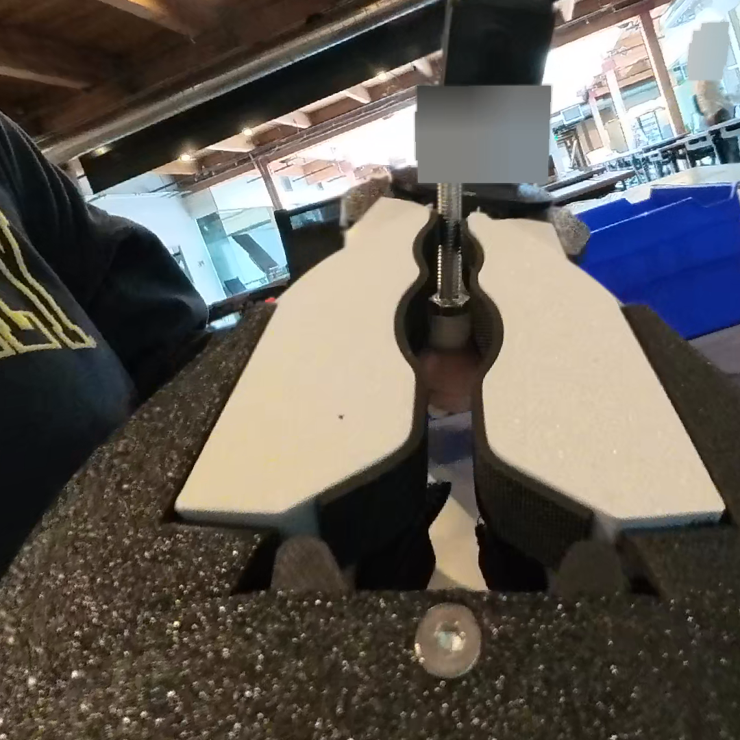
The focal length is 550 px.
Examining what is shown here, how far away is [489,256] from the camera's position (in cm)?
10.3

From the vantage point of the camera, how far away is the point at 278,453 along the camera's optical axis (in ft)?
0.25

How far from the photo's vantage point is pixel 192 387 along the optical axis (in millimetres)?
85

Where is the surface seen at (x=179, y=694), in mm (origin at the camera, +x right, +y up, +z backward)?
(-14, -25, -54)

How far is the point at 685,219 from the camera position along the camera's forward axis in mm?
350

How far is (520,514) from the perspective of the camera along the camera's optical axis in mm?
73

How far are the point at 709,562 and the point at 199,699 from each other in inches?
1.96

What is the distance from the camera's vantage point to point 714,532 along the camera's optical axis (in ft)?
0.20

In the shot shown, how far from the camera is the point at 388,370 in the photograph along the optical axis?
8.3 centimetres

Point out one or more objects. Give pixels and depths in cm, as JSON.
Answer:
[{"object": "threaded silver bolt", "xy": [448, 267], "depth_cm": 12.5}]

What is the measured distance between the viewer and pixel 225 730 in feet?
0.17

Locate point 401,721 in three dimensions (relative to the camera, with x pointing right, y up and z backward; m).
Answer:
(0.003, -0.027, -0.050)
